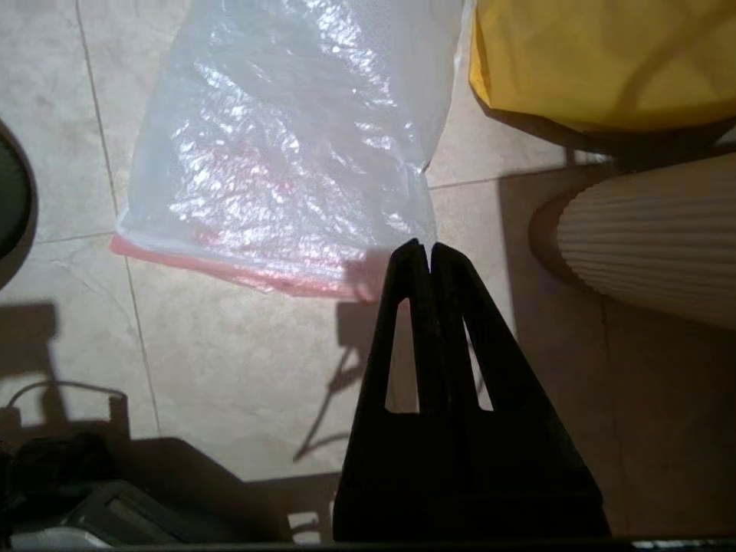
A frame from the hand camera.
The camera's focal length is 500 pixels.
What's the camera's distance to the spot at pixel (28, 178)?
Roughly 62.2 cm

Checking: how far is the new bag seen at (299, 131) from my camera right now?
Roughly 55.7 cm

Work out whether the spot at pixel (648, 73) or the spot at pixel (277, 369) is the more distant one.
The spot at pixel (277, 369)

Depth of the spot at pixel (284, 486) from the viewer?
Roughly 66.1 cm

Give me the range from the camera to the spot at pixel (232, 432).
Roughly 65.4 cm

Hey, which is nearer the camera, the spot at pixel (660, 198) or the spot at pixel (267, 133)?
The spot at pixel (660, 198)

